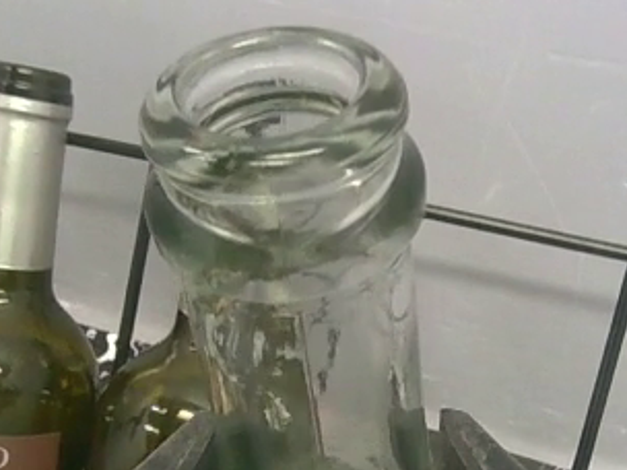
As seen in the photo, which lies farther from the camera: the spot at (242, 203) or the spot at (116, 225)? Return JSON. Answer: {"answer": "spot at (116, 225)"}
What's the distance to the spot at (483, 355) from the camera position in cm? Return JSON. Answer: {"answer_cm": 40.7}
Which is nearest the camera out of the spot at (279, 425) and the spot at (592, 330)? Return JSON. Answer: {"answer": "spot at (279, 425)"}
How far off is the spot at (333, 104) from whoever took this picture in cm? Return JSON. Answer: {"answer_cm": 11.3}
Looking at this photo, what's the depth of the spot at (289, 186) in cm? Return JSON. Answer: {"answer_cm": 11.0}
What is the direct line distance between the spot at (592, 330) and the spot at (242, 203) in cm? Return JSON. Answer: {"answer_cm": 29.7}
